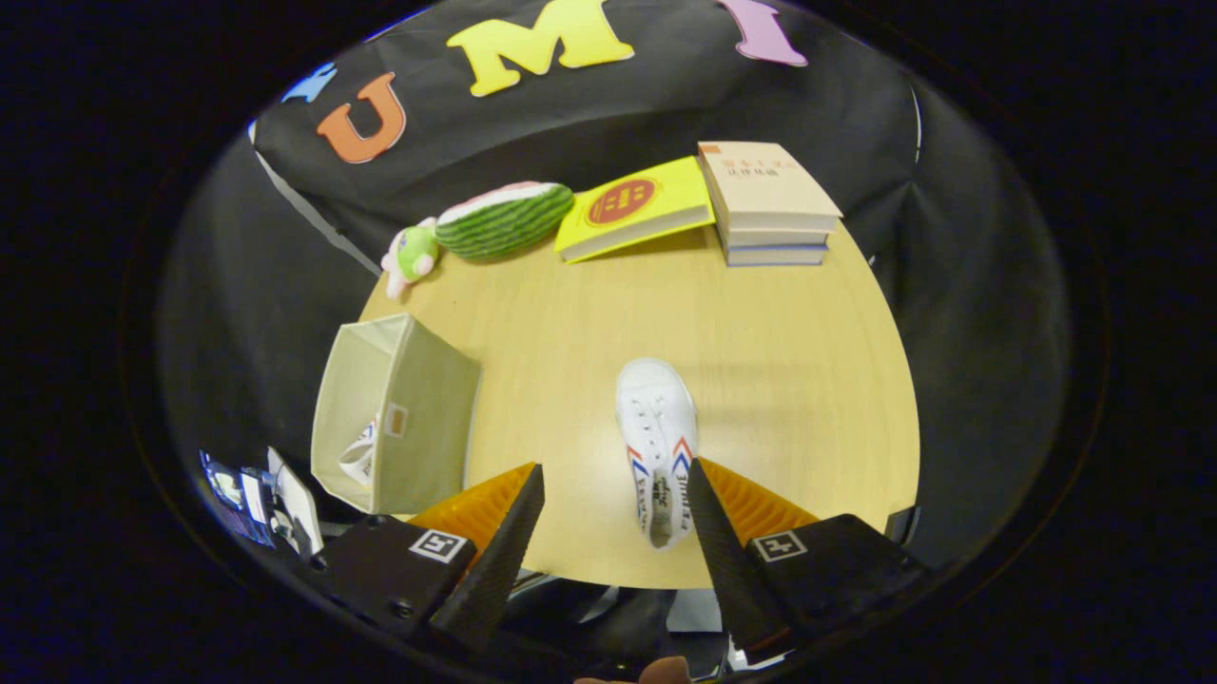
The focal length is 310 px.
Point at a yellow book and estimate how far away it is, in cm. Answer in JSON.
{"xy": [648, 205], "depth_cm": 41.3}
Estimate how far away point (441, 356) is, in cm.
36.6
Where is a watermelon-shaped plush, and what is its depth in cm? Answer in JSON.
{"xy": [509, 217], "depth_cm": 47.0}
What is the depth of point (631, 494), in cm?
33.1
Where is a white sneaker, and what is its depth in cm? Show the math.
Position in the image: (657, 411)
Endpoints: (627, 459), (697, 443)
Apparent span = sqrt((697 - 627)**2 + (459 - 443)**2) = 72 px
Actual span ~ 7.2 cm
Distance from the camera = focal length * actual span / apparent span = 310 * 7.2 / 72 = 31.0 cm
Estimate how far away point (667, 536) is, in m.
0.24
